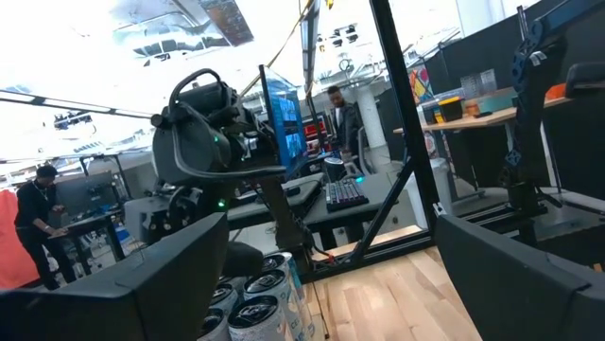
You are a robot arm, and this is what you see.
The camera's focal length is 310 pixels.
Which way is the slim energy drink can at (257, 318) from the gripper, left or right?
left
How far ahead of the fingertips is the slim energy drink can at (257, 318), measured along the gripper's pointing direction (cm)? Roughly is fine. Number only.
14
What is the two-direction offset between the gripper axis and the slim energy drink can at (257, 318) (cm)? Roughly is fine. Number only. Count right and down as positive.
(-6, 19)
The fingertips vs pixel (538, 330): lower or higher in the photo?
higher
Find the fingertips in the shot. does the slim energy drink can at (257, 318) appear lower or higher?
lower
